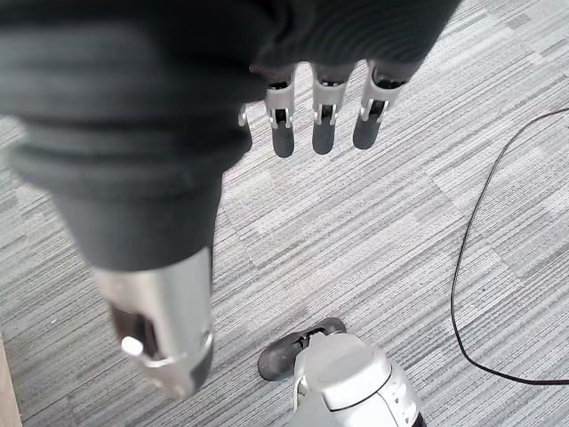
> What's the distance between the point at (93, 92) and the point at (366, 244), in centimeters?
Around 60.2 cm, point to point.
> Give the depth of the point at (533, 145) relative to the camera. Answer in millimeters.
That's 642 mm.
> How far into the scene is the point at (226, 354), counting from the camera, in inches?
Its depth is about 21.7 in.
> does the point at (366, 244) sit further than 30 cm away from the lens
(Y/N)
Y
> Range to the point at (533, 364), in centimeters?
The depth is 51.5 cm.
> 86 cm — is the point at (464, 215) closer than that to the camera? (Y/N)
Y
